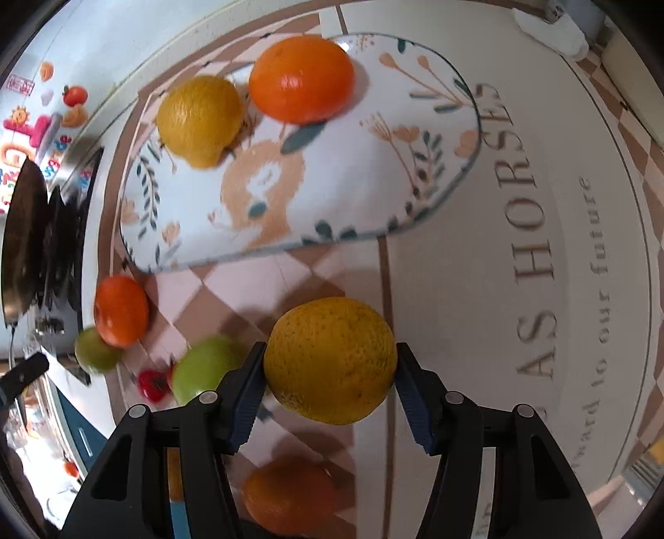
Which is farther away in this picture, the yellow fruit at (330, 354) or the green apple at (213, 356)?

green apple

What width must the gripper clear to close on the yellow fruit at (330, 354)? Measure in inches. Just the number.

2.1

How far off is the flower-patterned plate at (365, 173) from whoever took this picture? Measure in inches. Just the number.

5.1

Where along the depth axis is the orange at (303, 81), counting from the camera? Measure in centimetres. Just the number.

10.0

